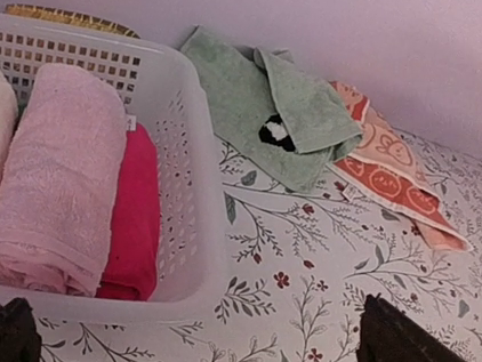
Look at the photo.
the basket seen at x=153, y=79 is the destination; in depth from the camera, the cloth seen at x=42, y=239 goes farther
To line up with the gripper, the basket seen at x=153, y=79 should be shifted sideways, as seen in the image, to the right.
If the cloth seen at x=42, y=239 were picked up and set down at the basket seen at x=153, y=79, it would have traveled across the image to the right.
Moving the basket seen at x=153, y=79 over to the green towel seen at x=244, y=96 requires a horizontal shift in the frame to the right.
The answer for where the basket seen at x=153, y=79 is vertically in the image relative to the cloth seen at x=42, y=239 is up.
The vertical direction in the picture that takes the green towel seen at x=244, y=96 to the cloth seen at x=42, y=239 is down.
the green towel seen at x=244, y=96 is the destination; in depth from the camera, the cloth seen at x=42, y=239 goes farther
